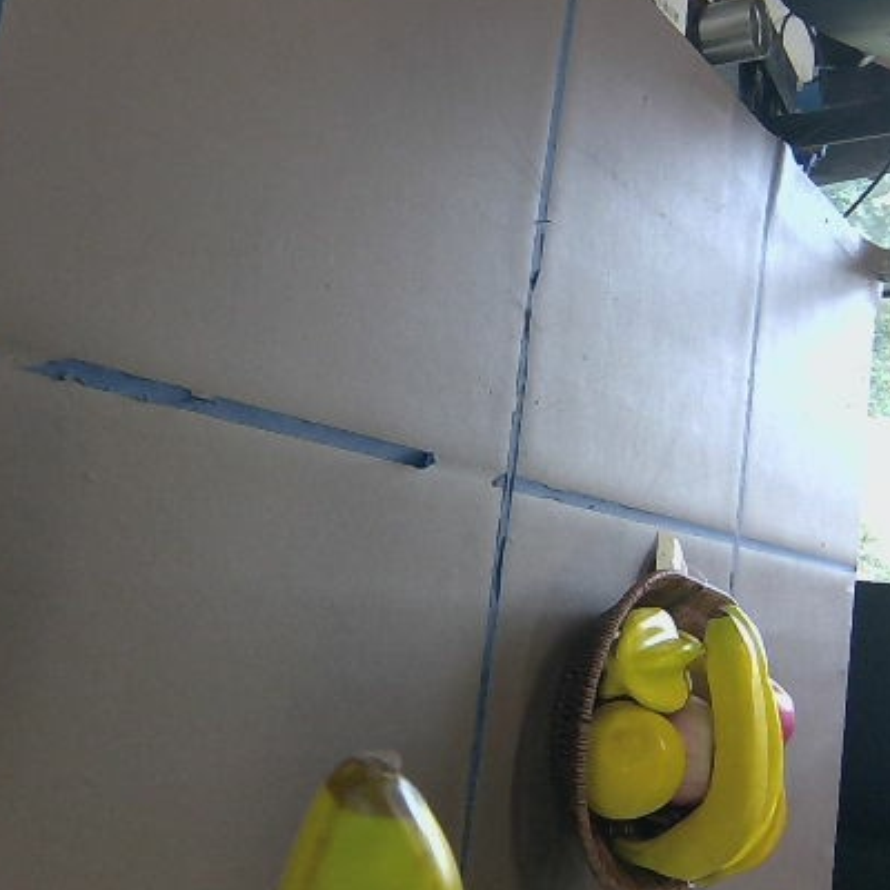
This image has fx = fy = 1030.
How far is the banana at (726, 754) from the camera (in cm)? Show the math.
Physical size ≈ 16.5 cm
Endpoints: (675, 878), (767, 658)
Apparent size = √((767 − 675)² + (878 − 658)²) = 238 px
Distance from the camera = focal length × physical size ÷ apparent size = 1030 × 16.5 ÷ 238 = 71.4 cm
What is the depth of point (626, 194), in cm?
78.3
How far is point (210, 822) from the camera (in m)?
0.474
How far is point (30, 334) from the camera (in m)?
0.399
